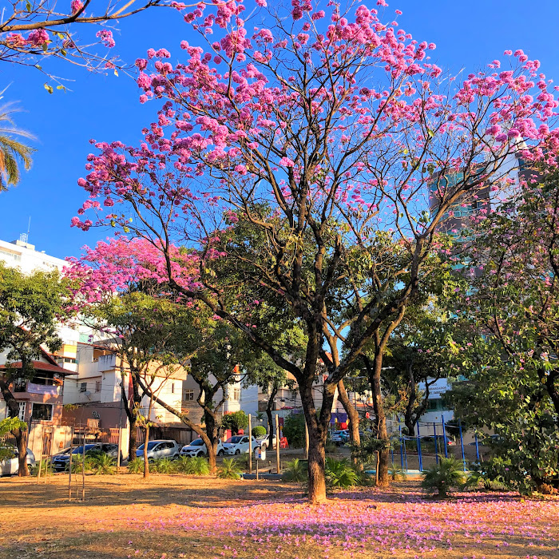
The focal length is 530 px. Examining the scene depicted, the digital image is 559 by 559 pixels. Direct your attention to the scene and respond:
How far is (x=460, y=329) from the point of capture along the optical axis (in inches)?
404

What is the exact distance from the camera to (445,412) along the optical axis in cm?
4791

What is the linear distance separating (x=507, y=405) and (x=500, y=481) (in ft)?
4.42

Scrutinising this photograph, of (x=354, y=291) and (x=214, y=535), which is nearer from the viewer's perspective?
(x=214, y=535)

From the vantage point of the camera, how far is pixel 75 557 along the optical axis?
5.91 meters

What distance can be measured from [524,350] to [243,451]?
2688 centimetres

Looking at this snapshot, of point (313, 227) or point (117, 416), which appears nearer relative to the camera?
point (313, 227)

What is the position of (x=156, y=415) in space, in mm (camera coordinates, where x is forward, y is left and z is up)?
(40031, 9353, -10322)

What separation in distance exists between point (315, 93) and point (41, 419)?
1188 inches

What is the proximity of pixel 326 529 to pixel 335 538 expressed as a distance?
23.7 inches

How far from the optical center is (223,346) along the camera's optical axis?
20688mm

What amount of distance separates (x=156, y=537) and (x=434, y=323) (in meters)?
6.16

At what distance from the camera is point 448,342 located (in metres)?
9.11

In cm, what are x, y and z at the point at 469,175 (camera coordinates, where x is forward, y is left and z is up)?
(1026, -368, 202)

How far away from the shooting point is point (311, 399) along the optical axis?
9961mm

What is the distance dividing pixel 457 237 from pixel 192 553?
34.8ft

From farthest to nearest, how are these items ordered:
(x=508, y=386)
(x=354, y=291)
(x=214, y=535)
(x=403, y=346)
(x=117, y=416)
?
(x=117, y=416), (x=403, y=346), (x=354, y=291), (x=508, y=386), (x=214, y=535)

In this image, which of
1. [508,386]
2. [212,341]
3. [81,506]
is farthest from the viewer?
[212,341]

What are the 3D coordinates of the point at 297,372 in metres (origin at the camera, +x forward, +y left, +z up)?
(10.28, -0.35, -1.81)

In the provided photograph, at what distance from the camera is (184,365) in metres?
19.2

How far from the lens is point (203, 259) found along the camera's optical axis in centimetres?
1038

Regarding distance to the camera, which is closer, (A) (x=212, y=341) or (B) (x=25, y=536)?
(B) (x=25, y=536)

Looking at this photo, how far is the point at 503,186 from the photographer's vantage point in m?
11.3
